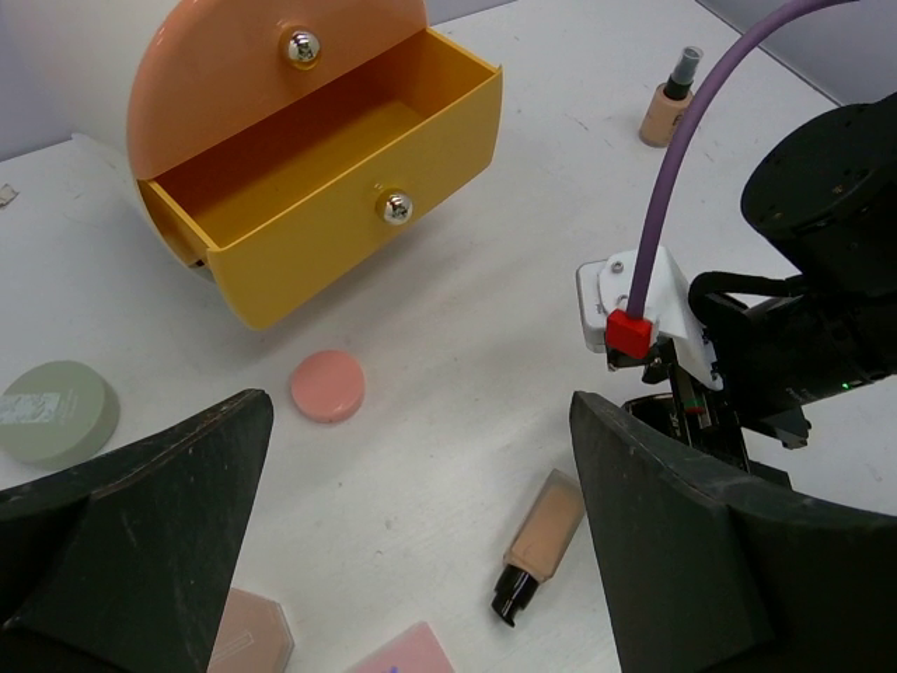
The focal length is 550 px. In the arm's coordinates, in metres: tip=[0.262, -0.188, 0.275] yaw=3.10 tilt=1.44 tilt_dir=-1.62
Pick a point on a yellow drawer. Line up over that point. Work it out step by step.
Yellow drawer: pixel (222, 206)
Spot straight below the gripper: (413, 569)
Error right in the picture: about -0.141 m
Error up in the picture: about 0.216 m
Picture right, in the arm's axes = (cos(yaw), sin(yaw)) = (cos(3.10), sin(3.10)) = (-0.999, 0.042)
Picture up, in the arm's axes = (-sin(yaw), cos(yaw)) = (-0.042, -0.999)
Move = error right * picture right + error up * picture up = -0.141 * (-0.999, 0.042) + 0.216 * (-0.042, -0.999) = (0.132, -0.222) m
Goal = tip + move = (0.262, -0.188) + (0.132, -0.222) = (0.394, -0.410) m
Length of the move = sqrt(0.132^2 + (-0.222)^2) = 0.258 m
Already lined up (within 0.02 m)? 0.258 >= 0.02, so no
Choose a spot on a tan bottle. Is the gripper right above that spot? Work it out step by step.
Tan bottle: pixel (540, 546)
Spot straight below the gripper: (413, 569)
Error right in the picture: about 0.081 m
Error up in the picture: about 0.010 m
Picture right, in the arm's axes = (cos(yaw), sin(yaw)) = (cos(3.10), sin(3.10)) = (-0.999, 0.042)
Picture up, in the arm's axes = (-sin(yaw), cos(yaw)) = (-0.042, -0.999)
Move = error right * picture right + error up * picture up = 0.081 * (-0.999, 0.042) + 0.010 * (-0.042, -0.999) = (-0.081, -0.007) m
Goal = tip + move = (0.262, -0.188) + (-0.081, -0.007) = (0.181, -0.195) m
Length of the move = sqrt((-0.081)^2 + (-0.007)^2) = 0.081 m
Lined up (within 0.02 m)? 0.081 >= 0.02, so no
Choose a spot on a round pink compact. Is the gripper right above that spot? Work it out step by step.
Round pink compact: pixel (328, 382)
Spot straight below the gripper: (413, 569)
Error right in the picture: about -0.068 m
Error up in the picture: about 0.130 m
Picture right, in the arm's axes = (cos(yaw), sin(yaw)) = (cos(3.10), sin(3.10)) = (-0.999, 0.042)
Picture up, in the arm's axes = (-sin(yaw), cos(yaw)) = (-0.042, -0.999)
Move = error right * picture right + error up * picture up = -0.068 * (-0.999, 0.042) + 0.130 * (-0.042, -0.999) = (0.062, -0.133) m
Goal = tip + move = (0.262, -0.188) + (0.062, -0.133) = (0.324, -0.321) m
Length of the move = sqrt(0.062^2 + (-0.133)^2) = 0.147 m
Lined up (within 0.02 m)? 0.147 >= 0.02, so no
